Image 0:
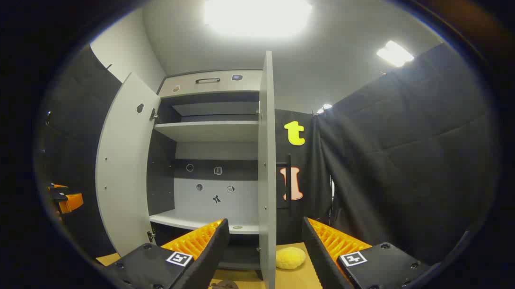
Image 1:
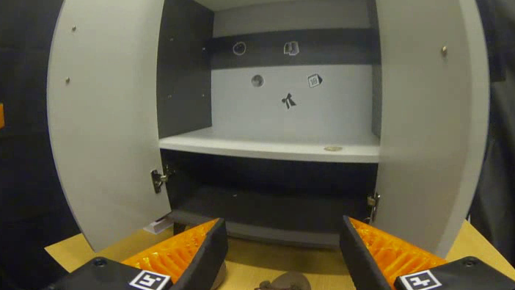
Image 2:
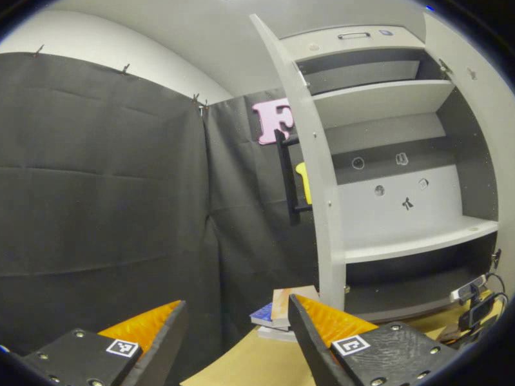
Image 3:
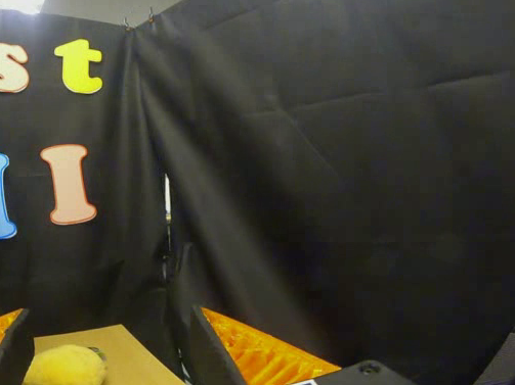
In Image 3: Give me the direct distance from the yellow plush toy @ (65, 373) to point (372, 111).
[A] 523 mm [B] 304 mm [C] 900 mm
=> [C]
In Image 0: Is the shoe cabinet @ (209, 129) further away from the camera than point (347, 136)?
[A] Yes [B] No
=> [B]
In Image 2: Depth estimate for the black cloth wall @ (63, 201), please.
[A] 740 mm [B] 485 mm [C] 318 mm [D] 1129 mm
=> [B]
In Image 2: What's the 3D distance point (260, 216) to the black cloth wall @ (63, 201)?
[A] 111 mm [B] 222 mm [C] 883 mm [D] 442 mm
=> [C]
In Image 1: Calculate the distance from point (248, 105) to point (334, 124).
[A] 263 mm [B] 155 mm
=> [A]
